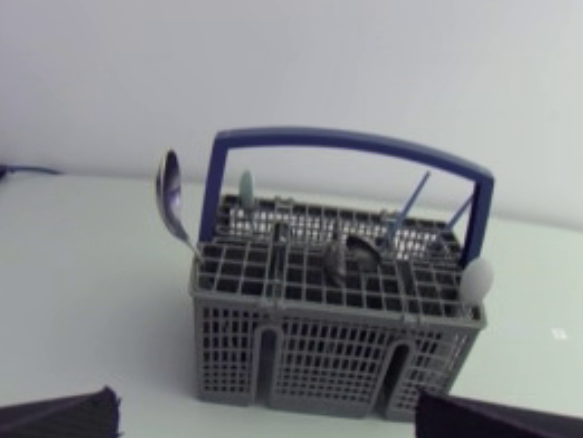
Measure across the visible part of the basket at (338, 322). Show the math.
Actual size ≈ 22.2 cm
Edges: (194, 259), (485, 288)
Apparent size = √((485 − 194)² + (288 − 259)²) = 292 px
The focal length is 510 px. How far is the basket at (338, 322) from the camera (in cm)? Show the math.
Distance = focal length × actual size ÷ apparent size = 510 × 22.2 ÷ 292 = 38.8 cm
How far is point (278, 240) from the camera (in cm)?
40.7
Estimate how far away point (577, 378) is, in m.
0.467
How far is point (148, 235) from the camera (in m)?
0.617
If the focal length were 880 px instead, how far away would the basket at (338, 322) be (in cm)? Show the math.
Distance = focal length × actual size ÷ apparent size = 880 × 22.2 ÷ 292 = 66.9 cm
